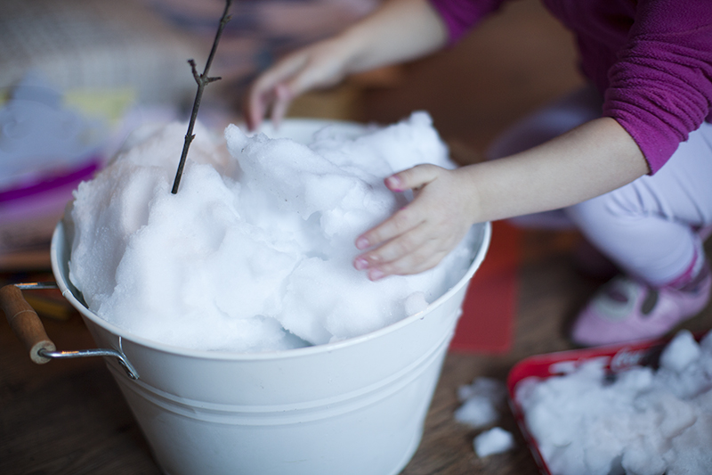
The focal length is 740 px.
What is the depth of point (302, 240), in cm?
65.7
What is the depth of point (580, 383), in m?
0.833
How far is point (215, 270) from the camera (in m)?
0.605
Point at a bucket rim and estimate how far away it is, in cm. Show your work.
Pixel: (249, 356)
Endpoints: (82, 314), (470, 278)
Size in the image = √((470 − 82)² + (314 − 278)²) = 390 px
Actual size ≈ 31.0 cm
Distance = focal length × actual size / size in the image = 740 × 31.0 / 390 = 58.8 cm
